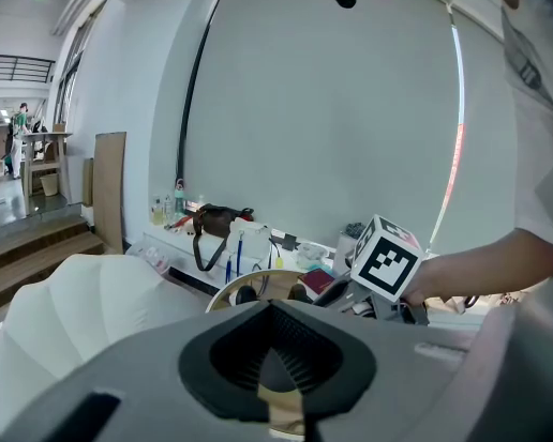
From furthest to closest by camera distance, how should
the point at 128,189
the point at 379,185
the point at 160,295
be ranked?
the point at 128,189
the point at 379,185
the point at 160,295

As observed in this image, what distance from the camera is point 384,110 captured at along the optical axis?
0.685 m

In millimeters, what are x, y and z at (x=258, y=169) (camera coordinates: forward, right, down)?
(932, -103, -307)

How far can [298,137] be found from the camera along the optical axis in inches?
32.84

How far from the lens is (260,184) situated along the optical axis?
37.47 inches

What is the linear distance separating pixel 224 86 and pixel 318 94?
590mm

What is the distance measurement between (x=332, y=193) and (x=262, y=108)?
633 mm

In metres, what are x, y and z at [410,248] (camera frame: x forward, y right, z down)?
(0.149, 0.147, 0.029)

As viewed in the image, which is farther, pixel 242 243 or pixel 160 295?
pixel 242 243

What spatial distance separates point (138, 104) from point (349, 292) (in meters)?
1.424

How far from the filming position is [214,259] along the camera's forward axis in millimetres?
822

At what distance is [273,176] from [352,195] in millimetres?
452

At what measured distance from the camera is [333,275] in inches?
33.92

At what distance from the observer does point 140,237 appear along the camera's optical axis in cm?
99.5

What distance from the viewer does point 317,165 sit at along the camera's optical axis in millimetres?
852

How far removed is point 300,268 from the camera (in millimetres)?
854

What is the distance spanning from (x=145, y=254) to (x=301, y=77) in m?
1.331

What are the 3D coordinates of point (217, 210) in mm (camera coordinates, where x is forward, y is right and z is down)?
(982, -376, -69)

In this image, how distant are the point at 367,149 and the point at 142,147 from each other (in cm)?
133.7

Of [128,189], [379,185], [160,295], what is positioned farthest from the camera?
[128,189]

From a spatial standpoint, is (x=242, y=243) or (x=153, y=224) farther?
(x=153, y=224)

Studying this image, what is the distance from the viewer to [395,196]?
794 millimetres
